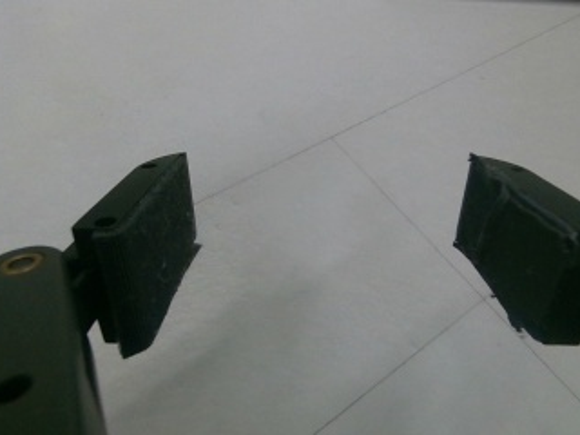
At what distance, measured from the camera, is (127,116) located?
7.03 inches

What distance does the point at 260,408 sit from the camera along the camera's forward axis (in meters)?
0.116

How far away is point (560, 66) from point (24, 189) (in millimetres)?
267

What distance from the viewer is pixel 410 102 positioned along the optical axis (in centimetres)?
19.0

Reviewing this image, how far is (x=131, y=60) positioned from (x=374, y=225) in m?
0.148

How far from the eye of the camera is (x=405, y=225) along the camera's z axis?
152mm

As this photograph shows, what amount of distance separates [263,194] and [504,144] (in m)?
0.113

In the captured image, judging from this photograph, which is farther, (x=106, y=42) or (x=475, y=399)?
(x=106, y=42)

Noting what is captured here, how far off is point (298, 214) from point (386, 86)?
9.0 cm

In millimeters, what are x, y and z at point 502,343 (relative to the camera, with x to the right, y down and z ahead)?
(71, 42, 128)

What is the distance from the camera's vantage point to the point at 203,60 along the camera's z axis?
0.663ft

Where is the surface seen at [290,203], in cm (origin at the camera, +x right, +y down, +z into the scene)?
(0.1, -0.5, 15.6)

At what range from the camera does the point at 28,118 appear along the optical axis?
0.176 m

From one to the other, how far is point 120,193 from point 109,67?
14.2cm

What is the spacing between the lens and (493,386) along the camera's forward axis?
4.77 inches

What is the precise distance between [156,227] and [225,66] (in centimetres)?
14.0

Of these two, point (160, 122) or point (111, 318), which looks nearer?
point (111, 318)

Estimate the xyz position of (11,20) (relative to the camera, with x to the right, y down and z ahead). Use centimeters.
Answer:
(-15.1, -10.7, 21.4)

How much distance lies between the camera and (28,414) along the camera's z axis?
44mm

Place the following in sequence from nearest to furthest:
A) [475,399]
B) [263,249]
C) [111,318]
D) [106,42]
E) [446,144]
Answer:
[111,318], [475,399], [263,249], [446,144], [106,42]

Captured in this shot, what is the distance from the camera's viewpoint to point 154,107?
182 mm

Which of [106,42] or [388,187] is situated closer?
[388,187]

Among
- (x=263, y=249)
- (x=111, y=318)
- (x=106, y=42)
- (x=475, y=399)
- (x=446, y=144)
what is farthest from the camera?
(x=106, y=42)
